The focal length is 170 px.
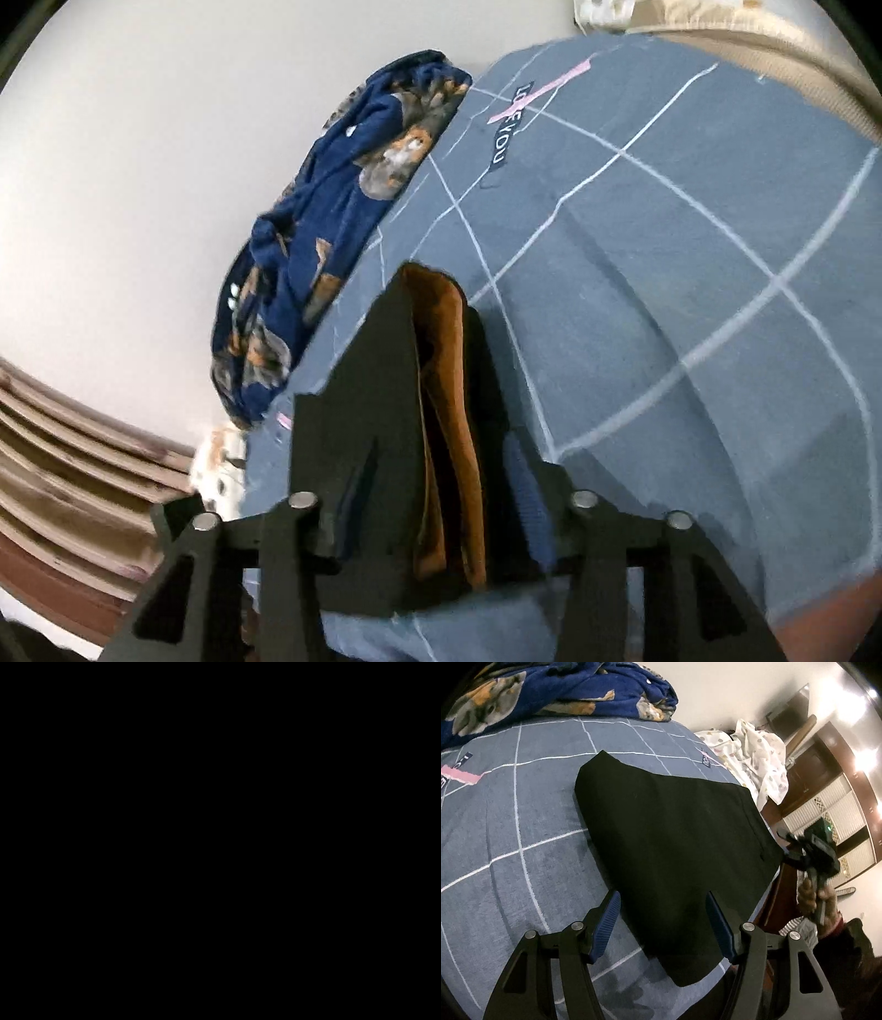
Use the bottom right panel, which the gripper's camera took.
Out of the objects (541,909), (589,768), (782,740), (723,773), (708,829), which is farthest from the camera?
(782,740)

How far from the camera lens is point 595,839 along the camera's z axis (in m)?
0.137

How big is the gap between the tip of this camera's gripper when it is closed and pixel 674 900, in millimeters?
12

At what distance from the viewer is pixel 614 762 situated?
163 mm

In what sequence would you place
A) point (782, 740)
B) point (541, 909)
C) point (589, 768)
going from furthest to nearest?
point (782, 740)
point (589, 768)
point (541, 909)

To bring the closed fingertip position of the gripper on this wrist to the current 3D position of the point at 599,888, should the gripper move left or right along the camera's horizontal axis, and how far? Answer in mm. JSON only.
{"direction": "left", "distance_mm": 51}

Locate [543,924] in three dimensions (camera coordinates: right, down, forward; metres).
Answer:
(-0.086, 0.055, 0.091)

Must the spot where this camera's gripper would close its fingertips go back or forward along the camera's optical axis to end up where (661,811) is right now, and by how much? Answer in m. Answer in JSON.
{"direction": "forward", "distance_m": 0.035}

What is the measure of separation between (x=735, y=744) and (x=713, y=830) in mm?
831

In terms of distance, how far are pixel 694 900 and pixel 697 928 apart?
0.025 metres

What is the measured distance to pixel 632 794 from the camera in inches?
6.14

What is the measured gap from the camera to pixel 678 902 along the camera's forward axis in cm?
12.7

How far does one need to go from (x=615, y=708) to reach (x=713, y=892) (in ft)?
1.243

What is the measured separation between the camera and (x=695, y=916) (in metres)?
0.128

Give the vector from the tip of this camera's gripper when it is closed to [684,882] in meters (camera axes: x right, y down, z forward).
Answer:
(0.019, -0.006, 0.010)

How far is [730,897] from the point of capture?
15.7 centimetres

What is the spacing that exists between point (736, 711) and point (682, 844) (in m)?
1.050

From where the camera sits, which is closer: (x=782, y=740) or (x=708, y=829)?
(x=708, y=829)

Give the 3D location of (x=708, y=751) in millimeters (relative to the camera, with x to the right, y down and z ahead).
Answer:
(149, -315, 471)

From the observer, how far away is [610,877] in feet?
0.452

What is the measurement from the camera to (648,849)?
13.8 centimetres

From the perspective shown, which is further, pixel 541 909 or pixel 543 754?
pixel 543 754

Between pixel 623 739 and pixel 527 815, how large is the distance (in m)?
0.222

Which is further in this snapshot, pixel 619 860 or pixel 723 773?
pixel 723 773

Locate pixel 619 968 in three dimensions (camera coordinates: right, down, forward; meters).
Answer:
(-0.033, 0.092, 0.103)

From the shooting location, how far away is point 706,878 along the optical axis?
6.02 inches

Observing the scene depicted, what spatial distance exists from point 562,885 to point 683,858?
0.106 metres
